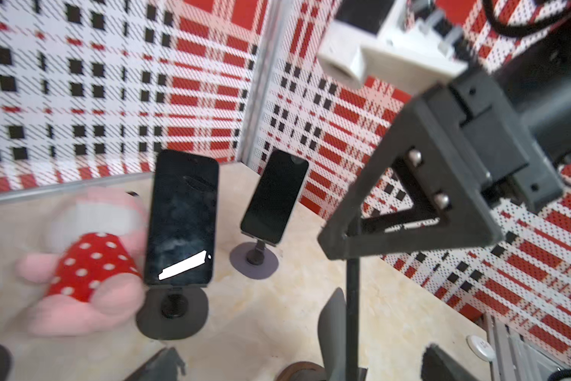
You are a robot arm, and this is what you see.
### Suppose the phone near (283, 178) slid a tiny bit right within the picture. Would its on-screen distance from the pink plush toy grow?
Yes

### Suppose a leash fixed at the camera lets a toy go as far as the phone at most. Could the toy get to the pink plush toy?
Yes

### Which of the phone or the pink plush toy could a straight wire from the camera reach only using the longer length?
The phone

### Which vertical rule-of-thirds line is the pink plush toy farther from: left or right?
Right

